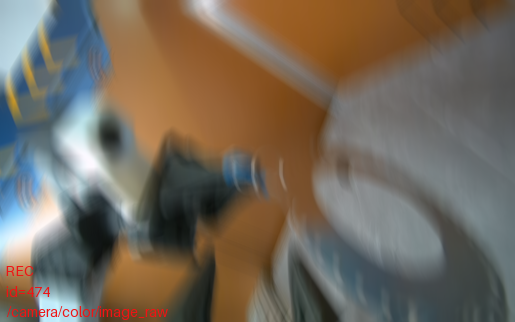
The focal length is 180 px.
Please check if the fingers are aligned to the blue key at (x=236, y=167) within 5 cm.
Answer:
Yes.
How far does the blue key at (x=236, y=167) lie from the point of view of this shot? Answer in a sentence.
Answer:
Along the camera's viewing axis, the blue key at (x=236, y=167) is 14.2 cm out.
